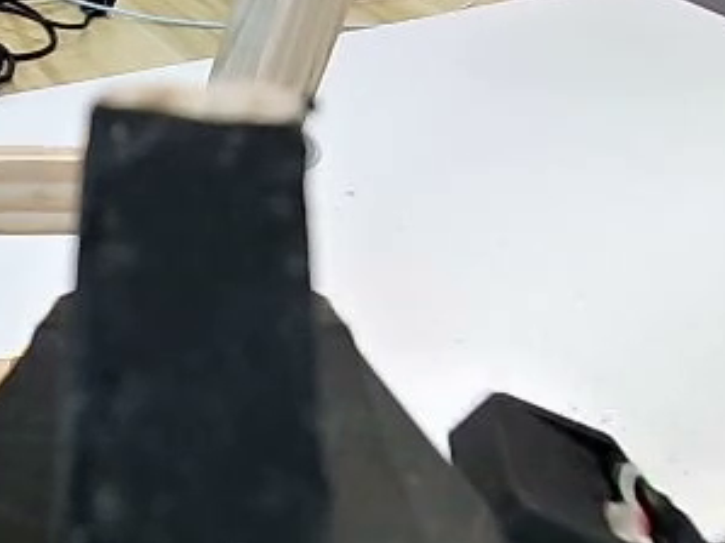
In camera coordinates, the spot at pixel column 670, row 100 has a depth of 70.1 cm.
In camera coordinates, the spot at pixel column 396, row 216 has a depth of 46.4 cm.
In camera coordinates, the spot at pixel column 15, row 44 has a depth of 53.4 cm.
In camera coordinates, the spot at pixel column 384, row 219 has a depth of 45.9 cm.
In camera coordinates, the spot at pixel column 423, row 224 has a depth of 46.7 cm.
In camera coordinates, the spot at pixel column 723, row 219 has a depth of 55.4 cm.
